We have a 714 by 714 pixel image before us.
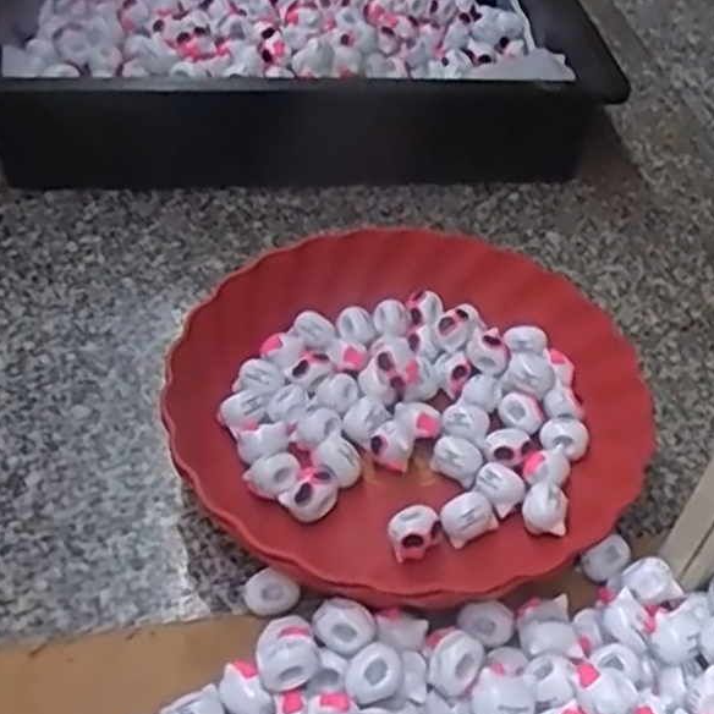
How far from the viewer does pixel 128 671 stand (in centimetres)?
40.6

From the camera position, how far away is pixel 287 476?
45.2cm

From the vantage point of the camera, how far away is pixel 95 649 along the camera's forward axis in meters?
0.413

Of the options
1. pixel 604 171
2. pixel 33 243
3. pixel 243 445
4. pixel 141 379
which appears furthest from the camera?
pixel 604 171

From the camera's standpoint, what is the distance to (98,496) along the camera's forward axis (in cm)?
46.9

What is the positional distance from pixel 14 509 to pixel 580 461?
28.7 cm

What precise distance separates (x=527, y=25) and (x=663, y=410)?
1.237 feet

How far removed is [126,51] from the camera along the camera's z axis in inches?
24.44

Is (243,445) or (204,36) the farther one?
(204,36)

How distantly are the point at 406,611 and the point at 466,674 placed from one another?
43mm

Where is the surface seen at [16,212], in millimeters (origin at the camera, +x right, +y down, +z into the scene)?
(-223, -96, 609)

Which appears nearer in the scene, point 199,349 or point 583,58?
point 199,349

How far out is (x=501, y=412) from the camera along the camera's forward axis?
495mm

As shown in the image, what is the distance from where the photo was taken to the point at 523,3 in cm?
74.9

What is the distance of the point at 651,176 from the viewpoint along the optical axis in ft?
2.245

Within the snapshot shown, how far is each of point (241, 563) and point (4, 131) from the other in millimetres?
324

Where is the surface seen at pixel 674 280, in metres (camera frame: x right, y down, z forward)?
(0.217, -0.052, 0.608)

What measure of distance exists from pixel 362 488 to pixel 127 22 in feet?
1.255

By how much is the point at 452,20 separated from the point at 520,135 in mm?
162

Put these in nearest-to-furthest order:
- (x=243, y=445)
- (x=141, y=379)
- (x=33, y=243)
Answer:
(x=243, y=445) < (x=141, y=379) < (x=33, y=243)

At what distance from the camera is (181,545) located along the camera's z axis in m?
0.455

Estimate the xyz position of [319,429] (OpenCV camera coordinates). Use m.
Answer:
(-0.019, 0.038, 0.481)

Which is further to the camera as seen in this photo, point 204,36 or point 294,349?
point 204,36
